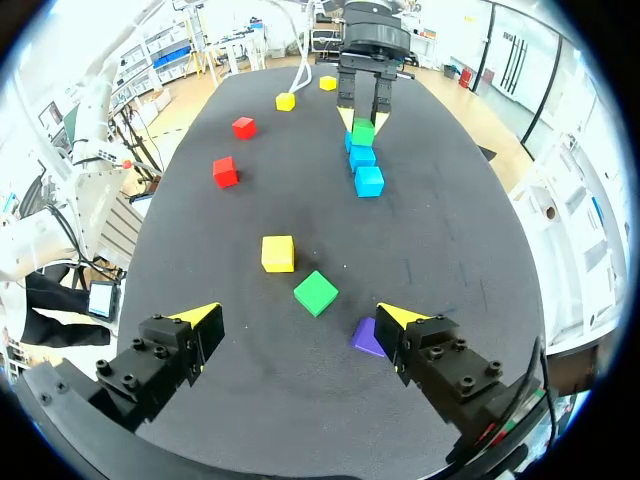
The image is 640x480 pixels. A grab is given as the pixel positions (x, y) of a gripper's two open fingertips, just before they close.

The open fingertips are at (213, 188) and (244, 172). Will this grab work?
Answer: Yes

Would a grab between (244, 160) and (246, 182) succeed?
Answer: No

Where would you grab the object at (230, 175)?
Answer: [[212, 180], [244, 171]]

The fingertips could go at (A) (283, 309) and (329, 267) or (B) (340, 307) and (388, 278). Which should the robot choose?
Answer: A

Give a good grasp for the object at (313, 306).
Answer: [[296, 314], [334, 279]]

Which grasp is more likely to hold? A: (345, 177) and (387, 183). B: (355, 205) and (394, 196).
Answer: A

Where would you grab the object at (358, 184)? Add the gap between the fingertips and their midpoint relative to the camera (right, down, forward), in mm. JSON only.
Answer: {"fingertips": [[348, 187], [385, 185]], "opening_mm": 54, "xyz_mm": [82, -64, 274]}

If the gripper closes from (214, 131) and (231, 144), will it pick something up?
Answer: No

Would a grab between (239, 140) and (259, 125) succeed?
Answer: Yes

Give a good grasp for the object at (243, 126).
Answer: [[231, 131], [251, 137]]

